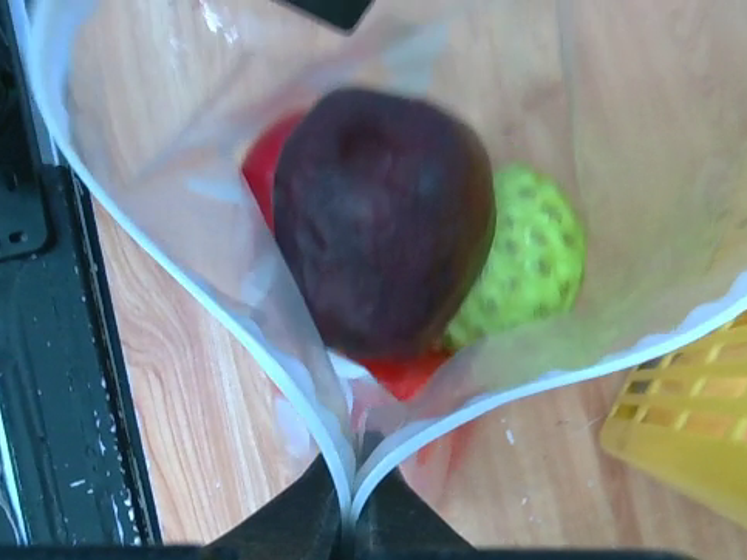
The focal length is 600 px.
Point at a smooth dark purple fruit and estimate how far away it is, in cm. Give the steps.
Position in the image: (384, 208)
Opposite edges: (384, 93), (384, 358)
Size in the image = 358 - 93 = 265 px
Actual size: about 8.4 cm
Distance = focal length * actual size / size in the image = 600 * 8.4 / 265 = 19.0 cm
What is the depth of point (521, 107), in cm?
36.7
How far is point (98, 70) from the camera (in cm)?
36.5
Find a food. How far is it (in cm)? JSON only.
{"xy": [529, 282], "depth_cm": 22.0}
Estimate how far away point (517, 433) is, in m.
0.355
